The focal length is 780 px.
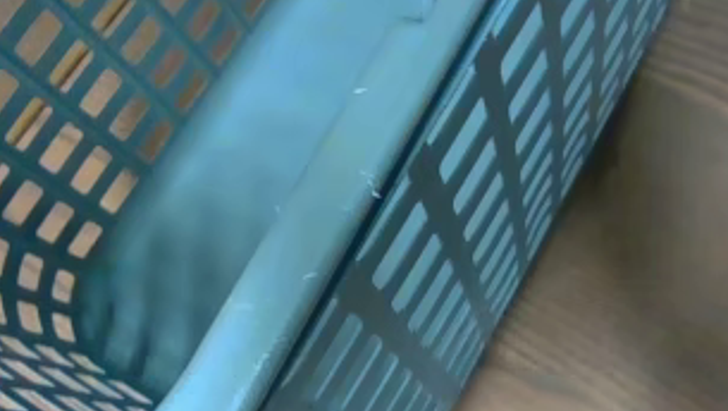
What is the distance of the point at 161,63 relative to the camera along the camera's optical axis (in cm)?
46.3

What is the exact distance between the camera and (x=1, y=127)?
40.4cm

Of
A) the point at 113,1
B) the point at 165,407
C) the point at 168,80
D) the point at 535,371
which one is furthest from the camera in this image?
the point at 168,80

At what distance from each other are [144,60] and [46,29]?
5.8 cm

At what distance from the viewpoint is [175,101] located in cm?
48.2

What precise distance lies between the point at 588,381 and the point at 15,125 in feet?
1.02

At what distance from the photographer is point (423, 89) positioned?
154mm

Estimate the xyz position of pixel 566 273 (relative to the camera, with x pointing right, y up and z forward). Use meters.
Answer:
(0.110, -0.037, 0.408)

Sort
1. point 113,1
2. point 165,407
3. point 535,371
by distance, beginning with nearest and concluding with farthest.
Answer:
point 165,407 → point 535,371 → point 113,1

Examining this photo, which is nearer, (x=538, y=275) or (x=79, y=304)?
(x=538, y=275)

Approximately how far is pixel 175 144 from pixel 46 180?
3.13 inches

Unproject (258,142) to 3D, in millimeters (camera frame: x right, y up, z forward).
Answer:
(-60, 37, 478)

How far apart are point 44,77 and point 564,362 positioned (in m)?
0.30

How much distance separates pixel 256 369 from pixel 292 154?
0.33 metres

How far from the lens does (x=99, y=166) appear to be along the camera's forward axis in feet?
1.51

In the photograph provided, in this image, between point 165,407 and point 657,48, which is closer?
point 165,407

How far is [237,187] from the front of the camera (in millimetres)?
469

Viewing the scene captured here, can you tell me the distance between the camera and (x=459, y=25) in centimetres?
15.8

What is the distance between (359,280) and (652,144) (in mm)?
288

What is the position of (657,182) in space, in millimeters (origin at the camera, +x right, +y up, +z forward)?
(162, 13, 414)

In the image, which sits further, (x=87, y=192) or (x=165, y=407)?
(x=87, y=192)

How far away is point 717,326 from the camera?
37.1cm

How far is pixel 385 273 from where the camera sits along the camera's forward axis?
0.21 metres
